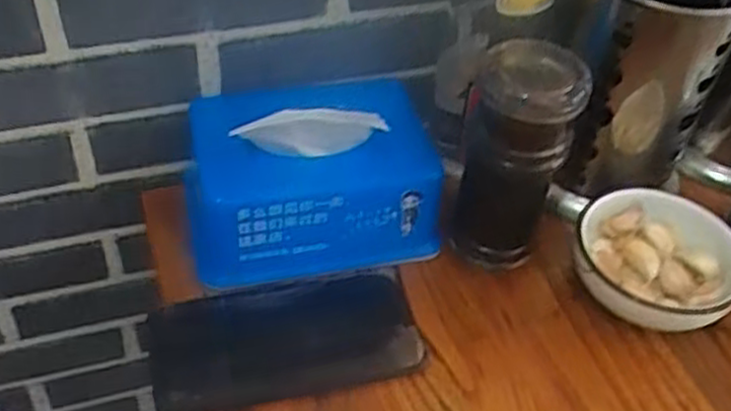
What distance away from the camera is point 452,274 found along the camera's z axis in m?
0.496

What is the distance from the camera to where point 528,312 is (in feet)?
1.581

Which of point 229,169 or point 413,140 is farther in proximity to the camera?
point 229,169

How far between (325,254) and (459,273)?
3.54 inches

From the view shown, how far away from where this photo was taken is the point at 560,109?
42.2cm

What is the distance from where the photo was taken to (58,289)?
22.76 inches

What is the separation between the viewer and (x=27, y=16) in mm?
401

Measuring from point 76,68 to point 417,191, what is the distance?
0.726 ft

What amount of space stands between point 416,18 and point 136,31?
7.67 inches

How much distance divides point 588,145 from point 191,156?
10.70 inches

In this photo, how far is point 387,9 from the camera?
1.711ft

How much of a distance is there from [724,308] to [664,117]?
0.438ft

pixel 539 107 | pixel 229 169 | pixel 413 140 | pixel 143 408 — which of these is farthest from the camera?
pixel 143 408

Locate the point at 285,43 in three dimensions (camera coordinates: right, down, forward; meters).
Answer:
(-0.054, -0.109, 0.509)

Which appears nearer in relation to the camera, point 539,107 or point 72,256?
point 539,107

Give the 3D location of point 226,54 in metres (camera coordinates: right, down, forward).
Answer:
(-0.092, -0.099, 0.497)

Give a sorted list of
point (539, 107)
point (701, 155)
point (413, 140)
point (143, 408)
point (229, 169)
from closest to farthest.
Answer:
point (539, 107), point (413, 140), point (229, 169), point (701, 155), point (143, 408)

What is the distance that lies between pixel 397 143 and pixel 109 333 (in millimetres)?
323

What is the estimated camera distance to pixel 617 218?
50.4cm

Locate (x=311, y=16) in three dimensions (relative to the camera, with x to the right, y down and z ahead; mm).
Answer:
(-36, -125, 498)

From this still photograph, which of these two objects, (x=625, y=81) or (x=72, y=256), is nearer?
(x=625, y=81)

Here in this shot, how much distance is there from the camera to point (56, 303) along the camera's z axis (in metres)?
0.589

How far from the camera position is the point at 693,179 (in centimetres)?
61.6
